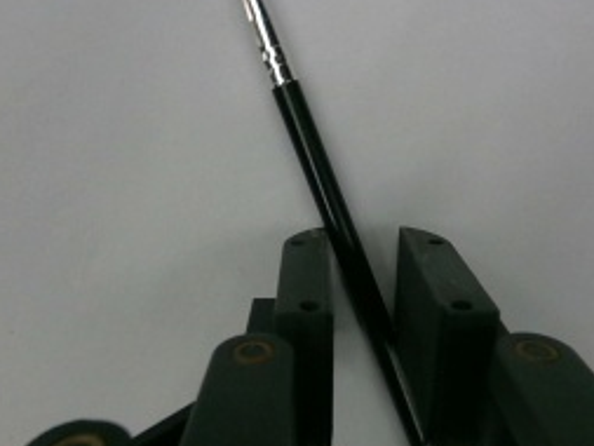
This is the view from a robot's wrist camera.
<question>depth from camera for point x=109, y=294</question>
<answer>Around 11.8 cm.</answer>
<question>Give an estimate of the distance between the thin black paintbrush seen at x=311, y=149 and point x=473, y=404. Answer "N/A" if you can't see it.</question>
<answer>Around 6.2 cm.</answer>
